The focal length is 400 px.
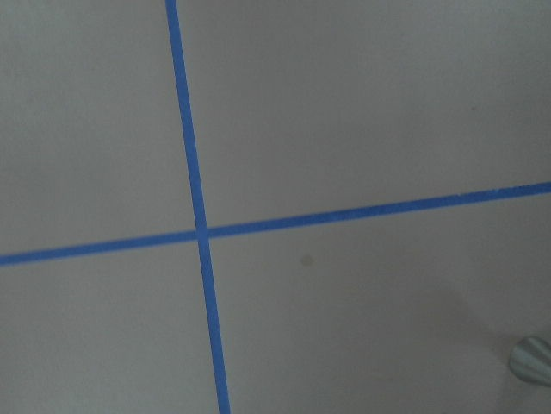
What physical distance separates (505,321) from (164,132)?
13.91 inches

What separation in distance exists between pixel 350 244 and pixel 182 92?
0.207 meters

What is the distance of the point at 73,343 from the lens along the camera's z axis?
36.7 cm

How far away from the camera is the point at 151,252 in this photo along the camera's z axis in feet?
1.202

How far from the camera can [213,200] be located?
1.200 ft

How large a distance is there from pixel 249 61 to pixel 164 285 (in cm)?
21.9

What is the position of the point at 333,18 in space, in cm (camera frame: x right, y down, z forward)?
(5.3, -17.4, 36.5)

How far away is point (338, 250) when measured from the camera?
36.3 centimetres

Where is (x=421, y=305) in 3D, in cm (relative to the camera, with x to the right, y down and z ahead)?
(13.1, 8.7, 36.2)

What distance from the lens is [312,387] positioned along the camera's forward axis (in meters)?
0.363

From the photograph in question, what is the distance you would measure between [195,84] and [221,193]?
102 millimetres

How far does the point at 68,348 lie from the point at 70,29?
0.966 ft

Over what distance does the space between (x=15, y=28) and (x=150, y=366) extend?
33.8 centimetres

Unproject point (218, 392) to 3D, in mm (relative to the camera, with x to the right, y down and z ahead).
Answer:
(-52, 167, 364)

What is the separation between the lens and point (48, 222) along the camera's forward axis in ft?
1.210

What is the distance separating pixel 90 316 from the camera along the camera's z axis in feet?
1.204

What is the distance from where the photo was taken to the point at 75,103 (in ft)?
1.211

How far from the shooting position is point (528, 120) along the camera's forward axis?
360mm
